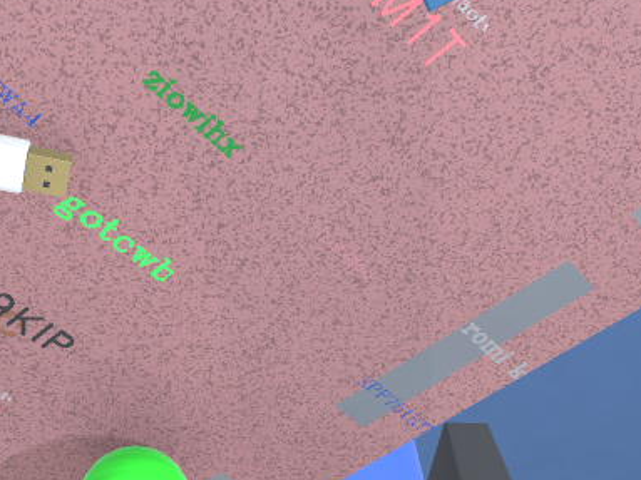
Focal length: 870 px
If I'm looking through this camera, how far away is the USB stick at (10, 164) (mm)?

224 millimetres

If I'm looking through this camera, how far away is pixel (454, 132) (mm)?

245 millimetres

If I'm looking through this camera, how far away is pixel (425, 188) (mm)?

256 millimetres

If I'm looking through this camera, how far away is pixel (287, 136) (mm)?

240 millimetres

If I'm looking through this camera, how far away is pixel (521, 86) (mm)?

239 millimetres

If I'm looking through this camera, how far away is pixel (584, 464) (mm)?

1661 millimetres

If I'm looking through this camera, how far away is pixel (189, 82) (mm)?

227 millimetres

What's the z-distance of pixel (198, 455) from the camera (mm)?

318 millimetres

